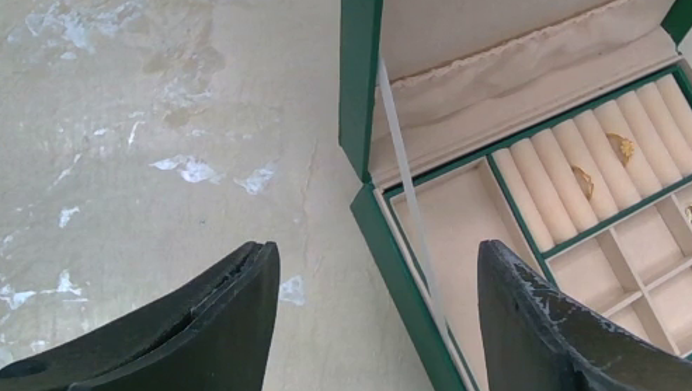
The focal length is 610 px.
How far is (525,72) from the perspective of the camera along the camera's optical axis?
1.054 feet

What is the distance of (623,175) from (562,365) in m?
0.302

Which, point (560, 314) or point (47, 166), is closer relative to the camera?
point (560, 314)

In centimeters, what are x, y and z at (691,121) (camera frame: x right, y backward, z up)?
(21.6, -35.4, 4.6)

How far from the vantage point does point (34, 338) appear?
0.342 m

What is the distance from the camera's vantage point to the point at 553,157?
338mm

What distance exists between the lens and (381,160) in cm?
32.1

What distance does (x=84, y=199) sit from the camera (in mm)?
360

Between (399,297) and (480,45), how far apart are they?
0.149m

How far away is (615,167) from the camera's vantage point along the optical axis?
13.46 inches

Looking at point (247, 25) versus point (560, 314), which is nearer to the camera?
point (560, 314)

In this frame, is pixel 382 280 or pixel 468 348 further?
pixel 382 280

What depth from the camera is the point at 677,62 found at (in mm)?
359

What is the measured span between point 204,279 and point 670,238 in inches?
12.76

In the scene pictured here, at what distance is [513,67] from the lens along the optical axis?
311 millimetres

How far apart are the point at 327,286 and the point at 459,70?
15.2 centimetres

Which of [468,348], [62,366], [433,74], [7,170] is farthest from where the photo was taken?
[7,170]

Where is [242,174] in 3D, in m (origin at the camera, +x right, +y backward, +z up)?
(-0.062, -0.373, 0.013)

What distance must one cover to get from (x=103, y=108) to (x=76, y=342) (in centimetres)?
31.0

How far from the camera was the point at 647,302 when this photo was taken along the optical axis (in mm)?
326

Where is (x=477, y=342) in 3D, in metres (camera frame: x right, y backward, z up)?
(0.072, -0.327, -0.079)

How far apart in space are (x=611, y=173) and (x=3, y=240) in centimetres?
34.5

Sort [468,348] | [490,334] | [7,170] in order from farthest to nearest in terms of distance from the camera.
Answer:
[7,170] → [468,348] → [490,334]
